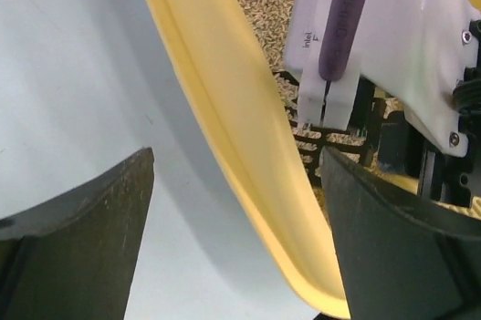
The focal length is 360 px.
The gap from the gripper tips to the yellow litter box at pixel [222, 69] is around 9.8 cm.
